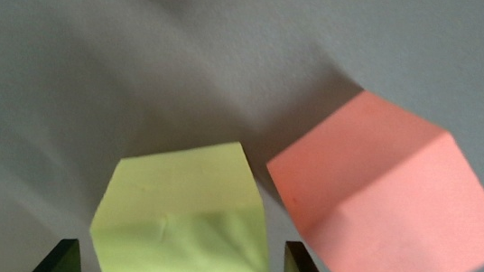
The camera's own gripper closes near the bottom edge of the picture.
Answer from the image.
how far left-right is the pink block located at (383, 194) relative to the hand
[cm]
right 7.2
